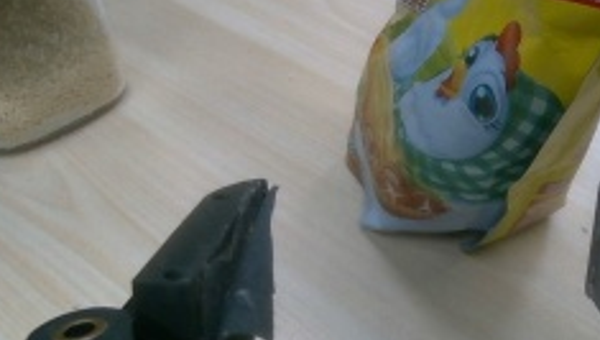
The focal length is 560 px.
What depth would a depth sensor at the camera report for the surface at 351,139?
The distance between the lens and the surface at 351,139 is 0.217 m.

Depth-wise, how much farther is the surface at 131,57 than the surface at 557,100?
The depth of the surface at 131,57 minus the depth of the surface at 557,100 comes out to 0.182 m.

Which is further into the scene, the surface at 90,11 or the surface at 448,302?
Between the surface at 90,11 and the surface at 448,302, the greater distance from the camera belongs to the surface at 90,11.

